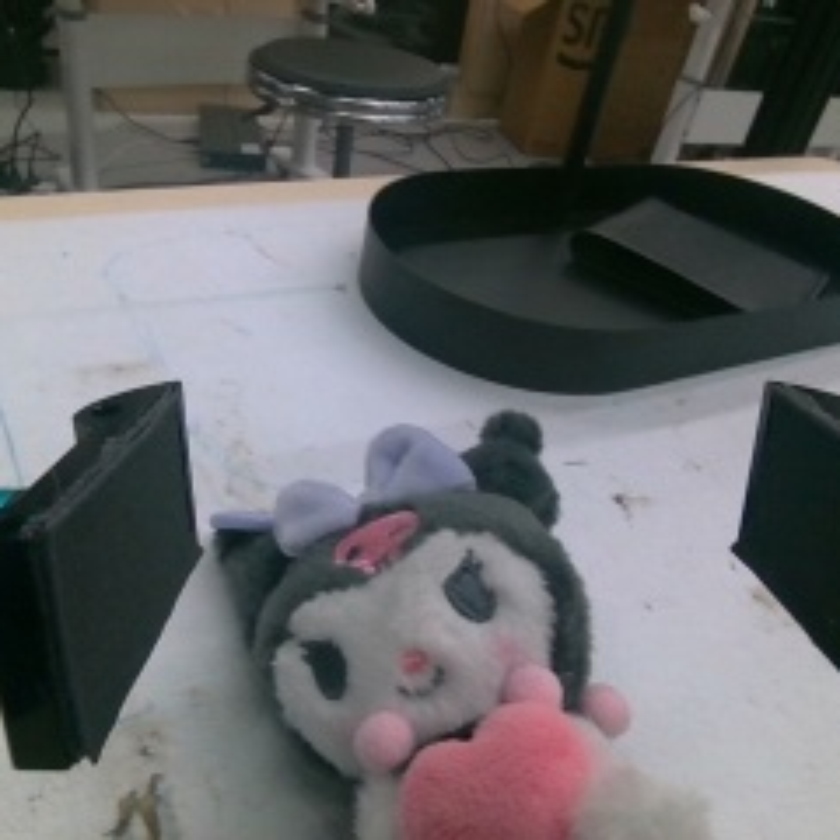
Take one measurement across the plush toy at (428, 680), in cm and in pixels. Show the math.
Physical size ~ 5.8 cm
Edge pixels: (298, 736), (585, 614)
Apparent size = sqrt((585 - 298)**2 + (736 - 614)**2) = 312 px
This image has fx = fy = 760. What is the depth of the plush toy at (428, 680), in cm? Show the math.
Depth = focal length * physical size / apparent size = 760 * 5.8 / 312 = 14.1 cm
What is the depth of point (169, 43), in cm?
170.1
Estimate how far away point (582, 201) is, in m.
0.436
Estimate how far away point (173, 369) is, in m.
0.271
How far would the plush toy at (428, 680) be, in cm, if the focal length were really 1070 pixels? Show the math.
Depth = focal length * physical size / apparent size = 1070 * 5.8 / 312 = 19.9 cm
